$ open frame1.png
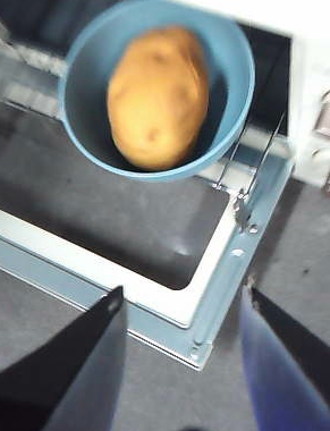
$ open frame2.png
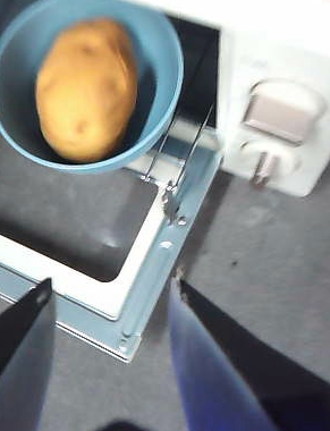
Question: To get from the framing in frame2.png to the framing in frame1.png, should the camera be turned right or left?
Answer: Left.

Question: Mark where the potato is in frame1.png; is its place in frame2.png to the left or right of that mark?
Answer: Left.

